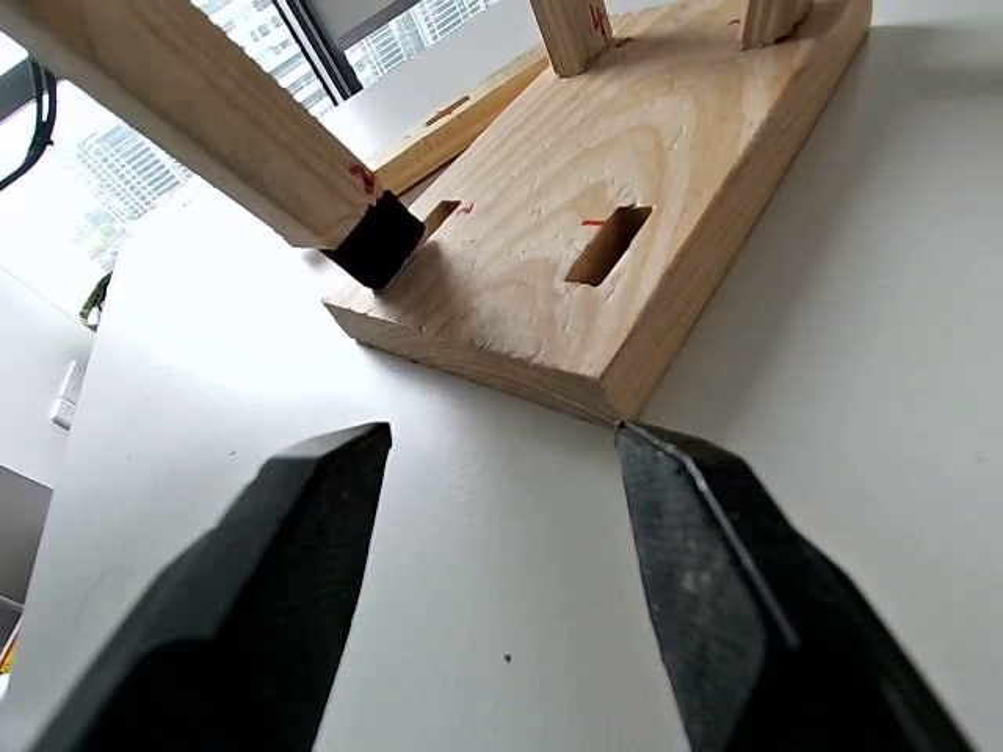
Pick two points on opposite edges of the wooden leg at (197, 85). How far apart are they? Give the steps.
Real span ≈ 3.5 cm
Endpoints: (157, 142), (230, 42)
Apparent span = √((230 - 157)² + (142 - 42)²) = 124 px
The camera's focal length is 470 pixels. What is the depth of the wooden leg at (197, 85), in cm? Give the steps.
Depth = focal length · real span / apparent span = 470 · 3.5 / 124 = 13.3 cm
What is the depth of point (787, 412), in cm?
12.0
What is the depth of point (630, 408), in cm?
13.0
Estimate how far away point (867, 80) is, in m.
0.19
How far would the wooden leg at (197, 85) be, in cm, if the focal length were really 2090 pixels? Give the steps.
Depth = focal length · real span / apparent span = 2090 · 3.5 / 124 = 59.0 cm
